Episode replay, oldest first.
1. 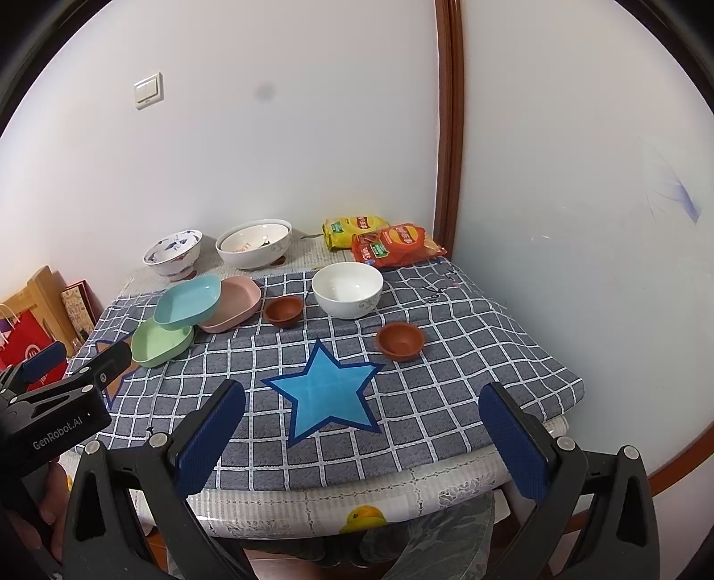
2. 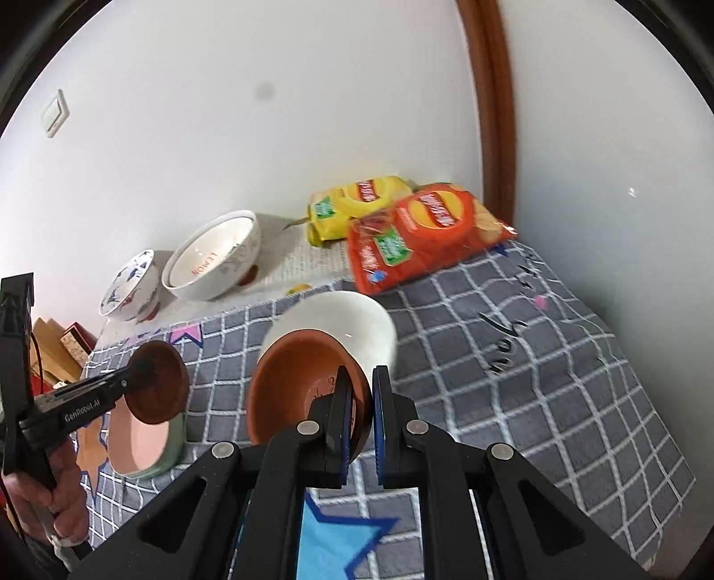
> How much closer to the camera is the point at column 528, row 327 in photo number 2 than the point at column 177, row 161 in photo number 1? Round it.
12 in
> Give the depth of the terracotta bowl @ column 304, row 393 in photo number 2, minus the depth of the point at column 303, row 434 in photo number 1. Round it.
-7 in
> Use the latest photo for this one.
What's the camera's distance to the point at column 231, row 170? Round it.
16 in
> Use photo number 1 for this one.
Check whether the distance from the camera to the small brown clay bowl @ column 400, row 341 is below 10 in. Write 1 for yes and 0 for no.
0
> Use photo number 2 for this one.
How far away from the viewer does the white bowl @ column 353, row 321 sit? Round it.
10 in
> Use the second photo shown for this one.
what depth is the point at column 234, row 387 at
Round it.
11 in
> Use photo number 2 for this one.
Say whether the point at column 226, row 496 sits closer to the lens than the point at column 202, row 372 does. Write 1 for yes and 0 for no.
1
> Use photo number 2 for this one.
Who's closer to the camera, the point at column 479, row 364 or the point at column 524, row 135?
the point at column 479, row 364
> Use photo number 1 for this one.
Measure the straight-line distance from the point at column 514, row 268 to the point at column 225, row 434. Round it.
25 in
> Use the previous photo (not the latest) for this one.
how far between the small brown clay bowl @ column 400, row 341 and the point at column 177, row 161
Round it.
29 in
